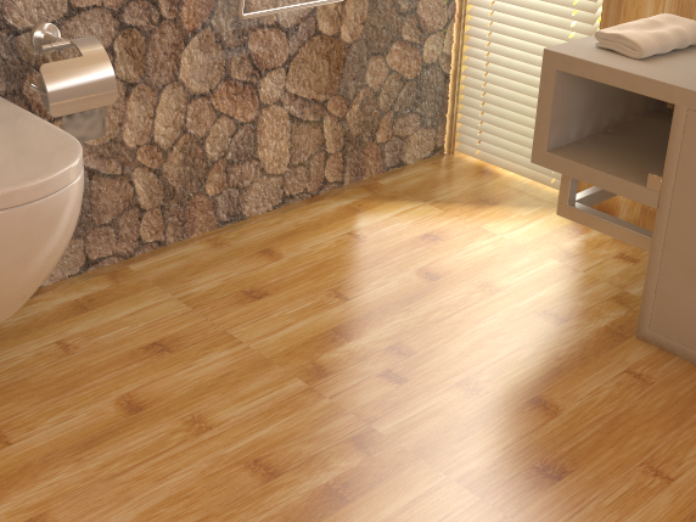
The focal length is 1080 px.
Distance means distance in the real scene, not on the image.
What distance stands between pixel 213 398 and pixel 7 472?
16.0 inches

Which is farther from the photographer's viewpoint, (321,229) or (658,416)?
(321,229)

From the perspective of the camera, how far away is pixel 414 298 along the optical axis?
248 cm

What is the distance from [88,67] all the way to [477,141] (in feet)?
4.62

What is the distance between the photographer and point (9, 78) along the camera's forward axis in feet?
7.13

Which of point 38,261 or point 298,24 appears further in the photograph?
point 298,24

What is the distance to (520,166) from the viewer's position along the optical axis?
10.3ft

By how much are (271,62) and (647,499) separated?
137 cm

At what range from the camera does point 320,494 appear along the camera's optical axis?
1.86 metres

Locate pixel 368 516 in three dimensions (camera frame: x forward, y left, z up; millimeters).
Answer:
(1813, -33, -422)

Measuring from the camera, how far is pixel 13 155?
1.81m

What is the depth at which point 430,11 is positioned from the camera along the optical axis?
9.77ft

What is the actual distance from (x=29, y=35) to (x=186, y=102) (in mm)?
442

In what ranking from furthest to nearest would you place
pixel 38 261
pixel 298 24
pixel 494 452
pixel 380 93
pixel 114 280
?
pixel 380 93
pixel 298 24
pixel 114 280
pixel 494 452
pixel 38 261

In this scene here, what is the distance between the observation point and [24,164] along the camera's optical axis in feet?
5.83

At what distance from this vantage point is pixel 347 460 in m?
1.94

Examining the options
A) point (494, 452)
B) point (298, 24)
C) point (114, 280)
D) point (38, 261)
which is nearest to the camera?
point (38, 261)

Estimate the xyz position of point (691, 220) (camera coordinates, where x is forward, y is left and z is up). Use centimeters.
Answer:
(217, -69, 8)

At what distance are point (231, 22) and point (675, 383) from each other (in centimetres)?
128

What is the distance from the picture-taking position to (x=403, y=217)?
2.87m

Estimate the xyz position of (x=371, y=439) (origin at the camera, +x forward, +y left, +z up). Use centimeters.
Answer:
(200, -4, -33)

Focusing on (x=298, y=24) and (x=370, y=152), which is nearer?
(x=298, y=24)

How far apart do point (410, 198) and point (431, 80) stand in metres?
0.37
